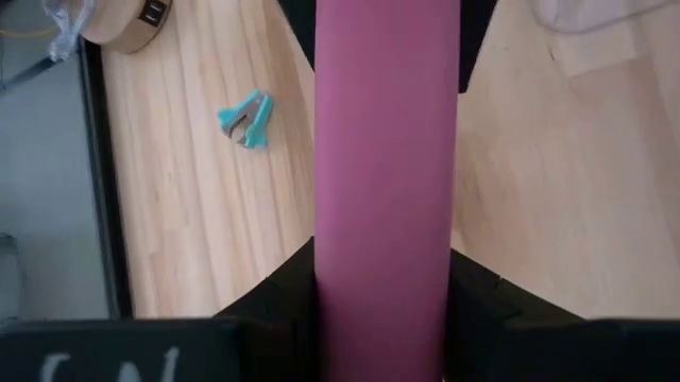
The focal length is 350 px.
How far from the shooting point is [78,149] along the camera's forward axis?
441 mm

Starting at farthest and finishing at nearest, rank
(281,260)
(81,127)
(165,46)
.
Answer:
(81,127) > (165,46) > (281,260)

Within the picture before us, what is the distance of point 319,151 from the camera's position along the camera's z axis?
76 millimetres

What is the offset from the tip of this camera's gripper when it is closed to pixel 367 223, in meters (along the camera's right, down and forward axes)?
(-0.005, -0.013, -0.037)

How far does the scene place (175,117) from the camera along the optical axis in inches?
15.41

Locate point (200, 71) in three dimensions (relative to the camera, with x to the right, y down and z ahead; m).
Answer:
(-0.158, -0.136, 0.379)

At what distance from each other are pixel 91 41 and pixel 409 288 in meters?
0.502

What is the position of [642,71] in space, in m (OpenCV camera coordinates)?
(0.198, -0.081, 0.225)

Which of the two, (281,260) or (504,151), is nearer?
(504,151)

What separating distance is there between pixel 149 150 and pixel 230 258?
0.173 m

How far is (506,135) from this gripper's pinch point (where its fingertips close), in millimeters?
195

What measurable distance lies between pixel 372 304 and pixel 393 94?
4.4 cm

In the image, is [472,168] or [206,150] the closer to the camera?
[472,168]

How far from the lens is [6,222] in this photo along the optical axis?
50.3 centimetres

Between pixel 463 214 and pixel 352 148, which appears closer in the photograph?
pixel 352 148

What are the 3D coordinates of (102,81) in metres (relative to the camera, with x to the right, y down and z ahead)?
(-0.313, -0.148, 0.444)

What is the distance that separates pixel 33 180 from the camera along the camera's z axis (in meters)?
0.479

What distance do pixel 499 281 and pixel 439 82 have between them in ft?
0.145

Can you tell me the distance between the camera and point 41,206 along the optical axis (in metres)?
0.470

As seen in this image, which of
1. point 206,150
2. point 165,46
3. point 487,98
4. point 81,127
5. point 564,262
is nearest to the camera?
point 564,262

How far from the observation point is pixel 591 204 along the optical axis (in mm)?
235

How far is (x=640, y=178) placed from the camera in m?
0.225

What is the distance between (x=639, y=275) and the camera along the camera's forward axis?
0.224 metres

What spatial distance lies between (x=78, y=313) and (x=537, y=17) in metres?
0.586

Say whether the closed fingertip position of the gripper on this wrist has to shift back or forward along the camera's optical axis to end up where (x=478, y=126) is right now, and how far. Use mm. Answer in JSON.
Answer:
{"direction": "forward", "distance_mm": 155}

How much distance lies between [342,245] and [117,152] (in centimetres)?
46.3

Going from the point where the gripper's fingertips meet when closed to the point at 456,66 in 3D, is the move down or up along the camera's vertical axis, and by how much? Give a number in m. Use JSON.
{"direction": "up", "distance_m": 0.047}
